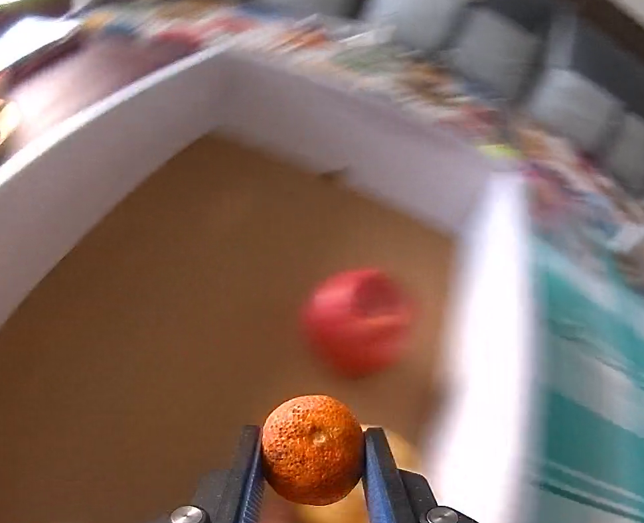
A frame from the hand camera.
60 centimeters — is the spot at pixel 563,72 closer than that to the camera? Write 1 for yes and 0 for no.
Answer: 0
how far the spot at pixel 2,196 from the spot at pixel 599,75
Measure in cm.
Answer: 145.8 centimeters.
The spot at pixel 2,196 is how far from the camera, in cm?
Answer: 17.8 centimeters.
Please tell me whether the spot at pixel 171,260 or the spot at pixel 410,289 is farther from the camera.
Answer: The spot at pixel 410,289.
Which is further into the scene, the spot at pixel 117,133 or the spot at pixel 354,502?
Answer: The spot at pixel 117,133.
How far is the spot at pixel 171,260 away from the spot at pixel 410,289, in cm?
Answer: 19.1 centimeters.
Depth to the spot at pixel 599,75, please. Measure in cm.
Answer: 99.6 centimeters.
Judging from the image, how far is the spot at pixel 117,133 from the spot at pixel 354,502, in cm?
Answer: 28.3 centimeters.
